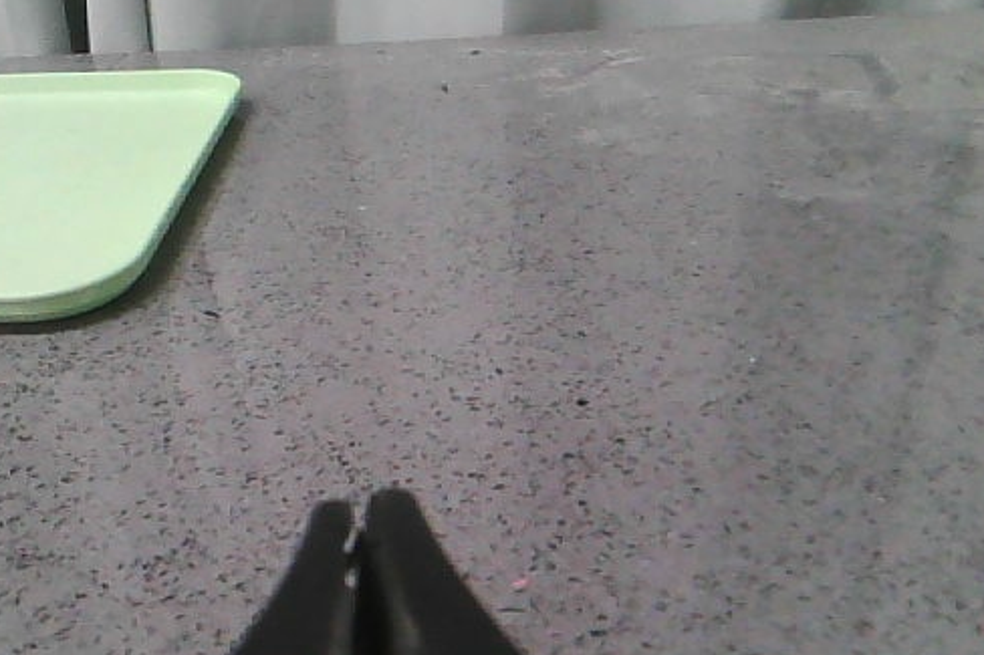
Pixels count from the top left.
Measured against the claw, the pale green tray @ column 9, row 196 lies left.
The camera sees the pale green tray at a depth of 42.2 cm.
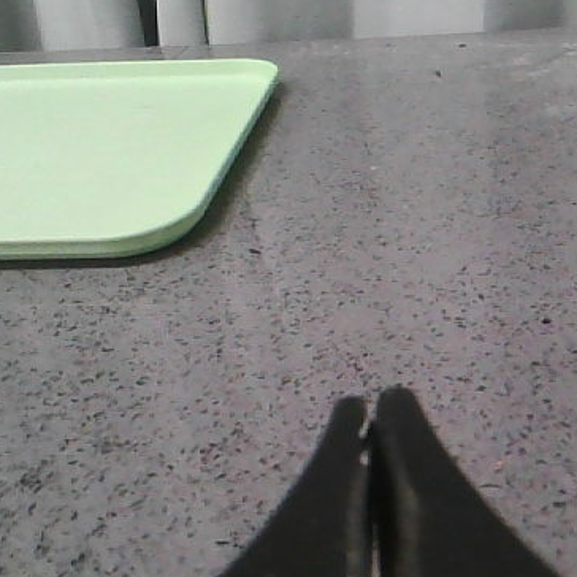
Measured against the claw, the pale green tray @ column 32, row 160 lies left.
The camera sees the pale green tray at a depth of 42.2 cm.
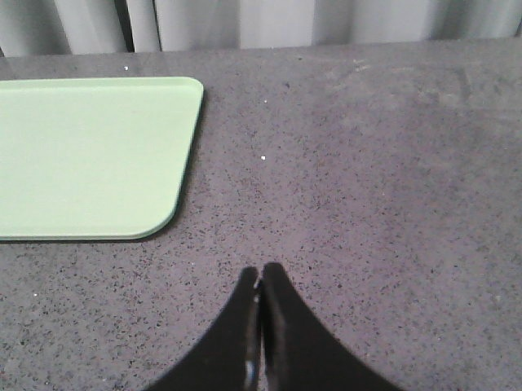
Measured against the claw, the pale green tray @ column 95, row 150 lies left.
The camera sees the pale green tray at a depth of 43.6 cm.
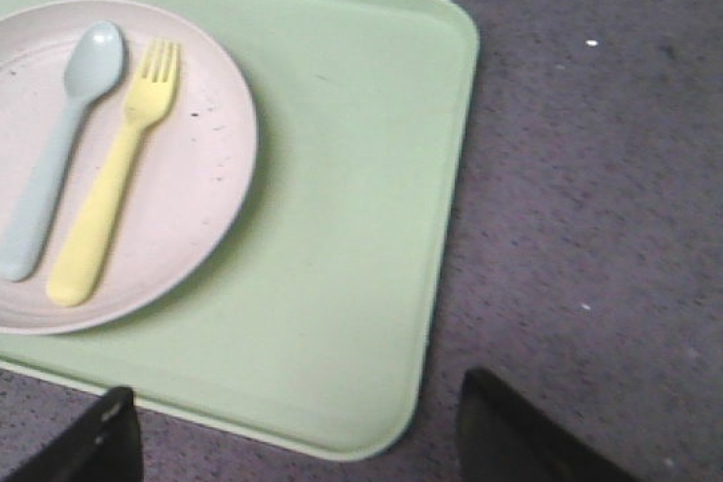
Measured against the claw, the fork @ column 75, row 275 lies left.
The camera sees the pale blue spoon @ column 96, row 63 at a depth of 37.7 cm.
